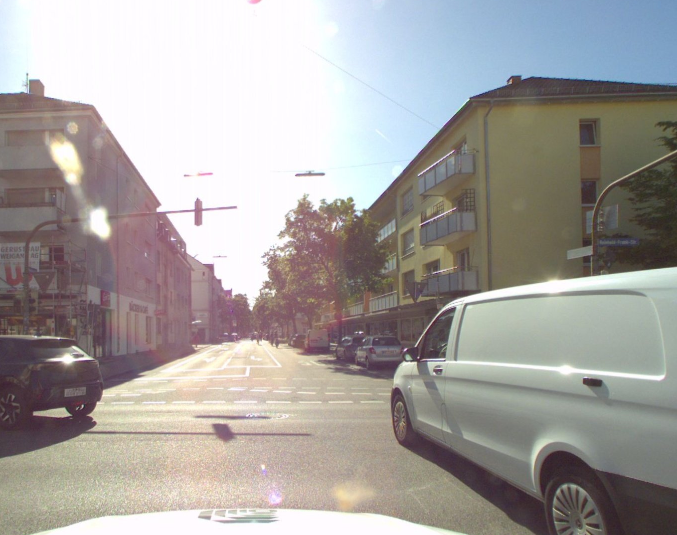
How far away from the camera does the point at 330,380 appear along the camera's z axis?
53.5 feet

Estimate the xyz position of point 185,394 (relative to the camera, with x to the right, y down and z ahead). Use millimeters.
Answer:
(-4010, 3231, 11863)

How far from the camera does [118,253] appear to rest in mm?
26192

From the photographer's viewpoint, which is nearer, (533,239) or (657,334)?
(657,334)

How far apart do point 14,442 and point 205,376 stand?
1195cm

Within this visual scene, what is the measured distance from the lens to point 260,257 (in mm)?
63860

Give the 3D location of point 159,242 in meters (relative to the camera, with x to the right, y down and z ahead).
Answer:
(-15.59, -2.32, 40.05)

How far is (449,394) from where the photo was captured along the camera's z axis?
195 inches

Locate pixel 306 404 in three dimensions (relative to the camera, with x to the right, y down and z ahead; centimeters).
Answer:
(-71, 285, 1009)

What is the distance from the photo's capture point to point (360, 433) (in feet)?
23.7

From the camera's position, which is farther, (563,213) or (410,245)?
(410,245)

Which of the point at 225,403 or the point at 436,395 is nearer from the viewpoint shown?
the point at 436,395

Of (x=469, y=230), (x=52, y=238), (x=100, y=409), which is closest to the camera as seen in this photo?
(x=100, y=409)

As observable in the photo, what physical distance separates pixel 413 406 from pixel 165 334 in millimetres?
40191

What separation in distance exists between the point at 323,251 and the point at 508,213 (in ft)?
31.9

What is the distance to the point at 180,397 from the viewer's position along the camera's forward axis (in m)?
11.1

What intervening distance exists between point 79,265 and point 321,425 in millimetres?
18119

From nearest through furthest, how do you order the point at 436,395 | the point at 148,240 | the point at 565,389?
the point at 565,389 < the point at 436,395 < the point at 148,240

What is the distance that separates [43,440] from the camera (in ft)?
19.6

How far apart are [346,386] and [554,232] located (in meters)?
15.4

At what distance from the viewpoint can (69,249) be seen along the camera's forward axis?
21.0 m

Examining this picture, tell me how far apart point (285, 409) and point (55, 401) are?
14.3 ft

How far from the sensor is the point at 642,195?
71.5ft
